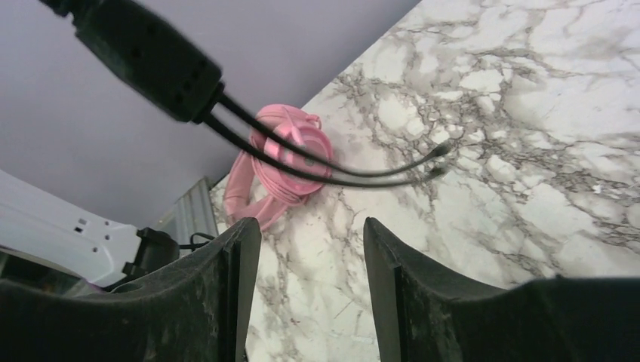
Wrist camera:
Operator: does the pink headphones at pixel (x=296, y=124) fall within 10 cm of gripper tips
(1) Yes (2) No
Robot: 2
